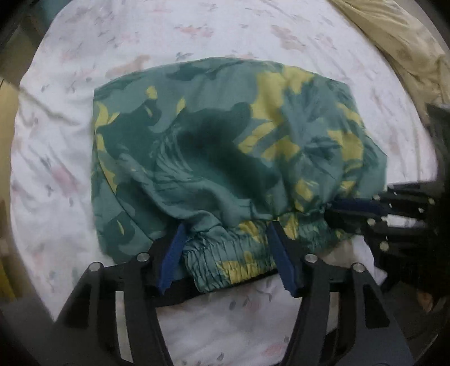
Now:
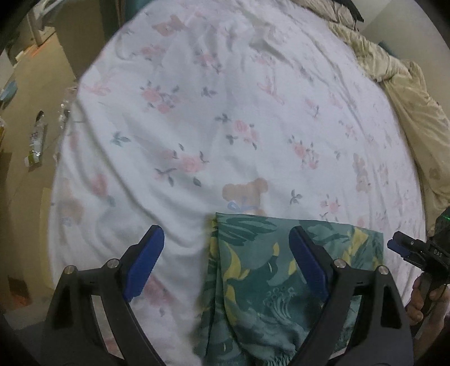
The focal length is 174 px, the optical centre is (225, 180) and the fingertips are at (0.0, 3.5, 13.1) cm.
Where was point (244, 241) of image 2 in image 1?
[111, 92]
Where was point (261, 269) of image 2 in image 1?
[136, 113]
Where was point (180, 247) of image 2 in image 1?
[76, 127]
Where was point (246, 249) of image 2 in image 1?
[113, 97]
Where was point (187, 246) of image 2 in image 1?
[80, 123]
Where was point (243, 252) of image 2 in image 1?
[110, 100]
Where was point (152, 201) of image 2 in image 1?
[61, 107]
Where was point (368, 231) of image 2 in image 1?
[313, 73]
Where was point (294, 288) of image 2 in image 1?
[180, 124]
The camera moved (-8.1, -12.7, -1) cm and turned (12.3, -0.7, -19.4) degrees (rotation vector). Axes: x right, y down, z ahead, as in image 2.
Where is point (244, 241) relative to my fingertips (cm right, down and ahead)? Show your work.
In image 1: (111, 92)
Lens distortion: too large to triangulate
Estimated depth ~ 14.3 cm
Right of the camera ~ 1.6 cm
Down from the camera ~ 5.2 cm
From the fingertips = (right, down, depth) - fingertips = (1.6, 5.2, 14.3) - (0.0, 3.5, 13.1) = (1.6, 1.7, 1.2) cm
If I closed now, would that point be between the fingertips? no
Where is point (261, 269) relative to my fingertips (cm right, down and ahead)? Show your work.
In image 1: (136, 113)
Lens distortion: too large to triangulate
Estimated depth ~ 13.6 cm
Right of the camera ~ 3.2 cm
Down from the camera ~ 7.8 cm
From the fingertips = (right, down, depth) - fingertips = (3.2, 7.8, 13.6) - (0.0, 3.5, 13.1) = (3.2, 4.3, 0.5) cm
If I closed now, would that point be between the fingertips? no
